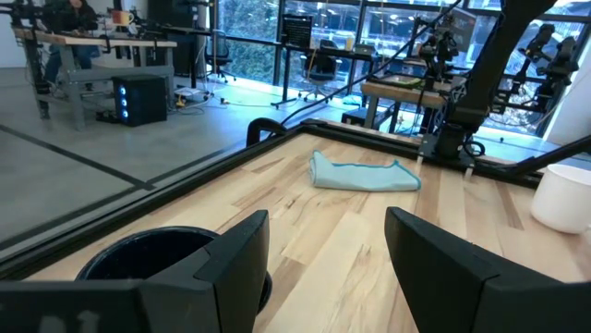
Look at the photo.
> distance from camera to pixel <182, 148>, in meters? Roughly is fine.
I'd say 2.65 m.
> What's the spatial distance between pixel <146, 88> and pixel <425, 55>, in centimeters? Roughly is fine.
257 cm
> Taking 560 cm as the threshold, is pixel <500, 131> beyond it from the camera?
no
